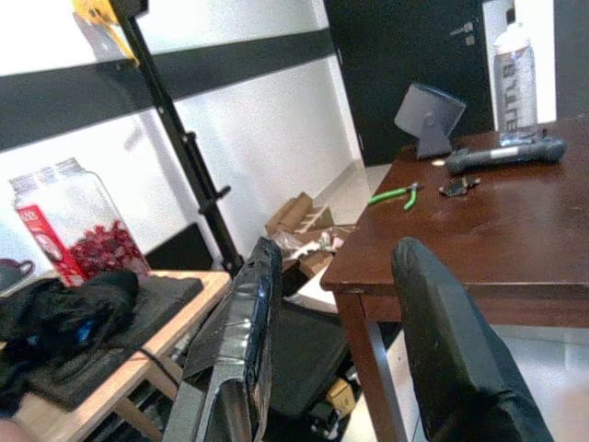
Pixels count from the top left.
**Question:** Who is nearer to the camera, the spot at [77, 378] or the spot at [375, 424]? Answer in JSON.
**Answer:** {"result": "spot at [77, 378]"}

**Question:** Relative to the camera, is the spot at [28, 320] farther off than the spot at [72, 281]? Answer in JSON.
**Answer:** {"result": false}

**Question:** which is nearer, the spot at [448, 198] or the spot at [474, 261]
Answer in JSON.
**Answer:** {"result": "spot at [474, 261]"}

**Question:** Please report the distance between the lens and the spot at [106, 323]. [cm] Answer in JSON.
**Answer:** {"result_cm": 51.5}

